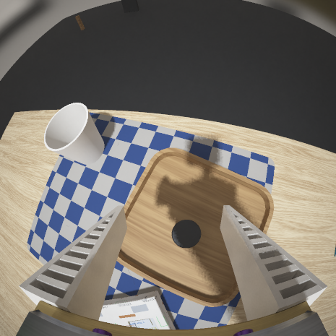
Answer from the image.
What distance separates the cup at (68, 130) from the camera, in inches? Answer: 9.9 inches
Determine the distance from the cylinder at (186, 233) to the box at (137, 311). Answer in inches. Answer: 5.1 inches
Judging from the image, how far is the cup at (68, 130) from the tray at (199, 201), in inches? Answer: 9.6 inches
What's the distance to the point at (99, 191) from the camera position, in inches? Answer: 10.0 inches
